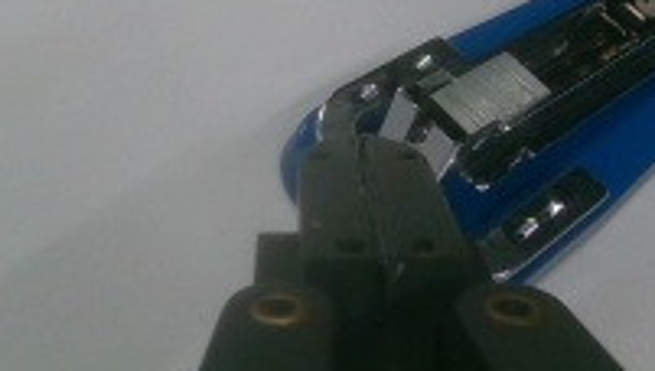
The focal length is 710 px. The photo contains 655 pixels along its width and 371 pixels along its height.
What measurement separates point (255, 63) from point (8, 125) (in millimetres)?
60

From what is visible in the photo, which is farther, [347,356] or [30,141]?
[30,141]

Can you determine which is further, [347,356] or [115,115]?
[115,115]

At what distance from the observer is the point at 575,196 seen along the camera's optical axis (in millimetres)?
150

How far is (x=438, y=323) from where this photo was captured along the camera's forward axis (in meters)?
0.08

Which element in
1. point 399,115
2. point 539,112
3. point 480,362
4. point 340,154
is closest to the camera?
point 480,362

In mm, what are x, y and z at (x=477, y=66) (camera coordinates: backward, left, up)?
(-142, -30, 24)

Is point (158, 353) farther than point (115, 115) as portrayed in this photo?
No

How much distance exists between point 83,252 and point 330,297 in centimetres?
8.4

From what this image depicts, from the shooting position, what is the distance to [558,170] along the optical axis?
0.15 m

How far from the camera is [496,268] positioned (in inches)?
5.37

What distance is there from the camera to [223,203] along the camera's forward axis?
0.15 metres

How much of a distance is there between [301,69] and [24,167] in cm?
7.0

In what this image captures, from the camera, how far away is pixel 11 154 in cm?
14.8

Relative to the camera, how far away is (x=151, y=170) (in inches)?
6.01

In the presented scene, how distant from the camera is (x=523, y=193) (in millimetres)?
148

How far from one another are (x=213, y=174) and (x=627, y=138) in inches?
3.82

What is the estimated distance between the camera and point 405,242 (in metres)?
0.08

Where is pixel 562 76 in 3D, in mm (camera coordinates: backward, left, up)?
(-153, -50, 23)

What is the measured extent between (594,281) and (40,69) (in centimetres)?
13.5

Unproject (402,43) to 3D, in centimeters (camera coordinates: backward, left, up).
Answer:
(-18.9, -2.0, 3.8)

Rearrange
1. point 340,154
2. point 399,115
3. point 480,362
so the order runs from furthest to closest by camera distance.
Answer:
point 399,115 → point 340,154 → point 480,362

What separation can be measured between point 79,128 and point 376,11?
0.09 meters
